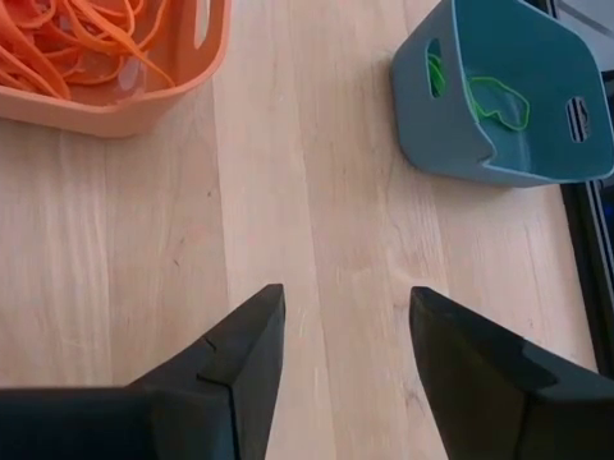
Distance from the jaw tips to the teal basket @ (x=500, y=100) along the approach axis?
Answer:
23.5 centimeters
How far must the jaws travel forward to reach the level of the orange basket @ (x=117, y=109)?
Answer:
3.7 centimeters
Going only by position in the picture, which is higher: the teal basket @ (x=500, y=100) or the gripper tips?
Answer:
the teal basket @ (x=500, y=100)
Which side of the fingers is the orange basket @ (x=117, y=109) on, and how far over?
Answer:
7.0 centimeters left
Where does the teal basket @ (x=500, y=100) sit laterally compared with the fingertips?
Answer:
13.3 centimeters right
